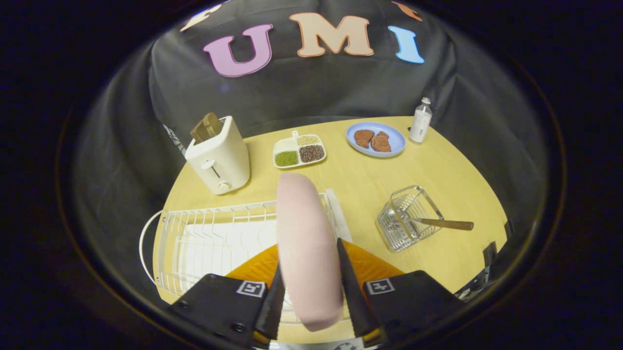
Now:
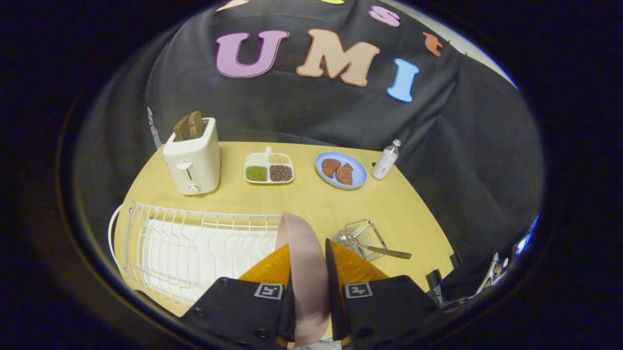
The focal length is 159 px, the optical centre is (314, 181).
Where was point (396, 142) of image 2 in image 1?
[425, 100]
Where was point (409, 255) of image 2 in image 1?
[471, 225]
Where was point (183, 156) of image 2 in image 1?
[205, 156]
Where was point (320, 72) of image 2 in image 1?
[322, 50]
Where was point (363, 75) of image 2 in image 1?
[365, 45]
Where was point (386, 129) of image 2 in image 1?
[410, 92]
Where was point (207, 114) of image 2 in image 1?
[224, 115]
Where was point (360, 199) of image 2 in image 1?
[403, 165]
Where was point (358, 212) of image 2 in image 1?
[404, 180]
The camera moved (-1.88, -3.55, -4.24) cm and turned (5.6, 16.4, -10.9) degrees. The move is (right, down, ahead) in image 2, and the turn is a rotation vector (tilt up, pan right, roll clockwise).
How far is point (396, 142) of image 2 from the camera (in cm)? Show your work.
In image 1: (425, 100)
Lens distortion: too large to triangulate
Estimated depth ~ 53.6 cm
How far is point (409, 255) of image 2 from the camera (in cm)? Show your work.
In image 1: (471, 225)
Lens distortion: too large to triangulate
Estimated depth ~ 20.8 cm
